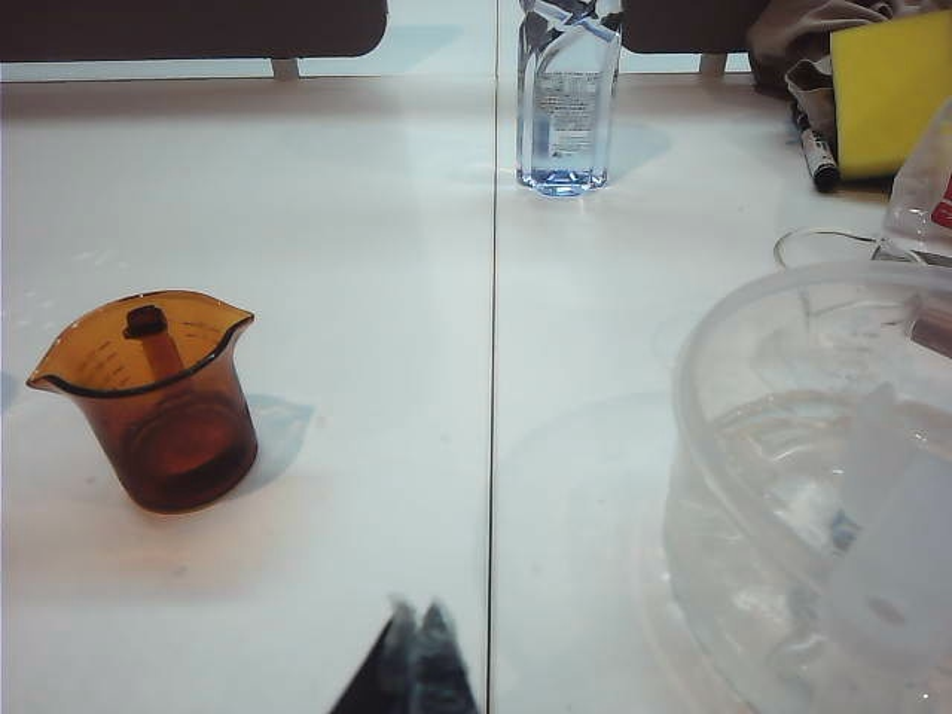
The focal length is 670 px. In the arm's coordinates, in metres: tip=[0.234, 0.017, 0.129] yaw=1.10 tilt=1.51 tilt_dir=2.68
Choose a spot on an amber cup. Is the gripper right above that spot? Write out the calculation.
Amber cup: pixel (156, 403)
Where the gripper would land: below the image
Offset right in the image: about -0.098 m
Offset up in the image: about 0.107 m
Image right, in the arm's axes = (cos(yaw), sin(yaw)) = (cos(1.10), sin(1.10)) = (0.454, 0.891)
Image up, in the arm's axes = (-sin(yaw), cos(yaw)) = (-0.891, 0.454)
Move = offset right * image right + offset up * image up = -0.098 * (0.454, 0.891) + 0.107 * (-0.891, 0.454) = (-0.140, -0.039) m
Target = tip + move = (0.234, 0.017) + (-0.140, -0.039) = (0.094, -0.022) m
Length of the move = sqrt((-0.140)^2 + (-0.039)^2) = 0.145 m
Lined up (within 0.02 m)? 0.145 >= 0.02, so no
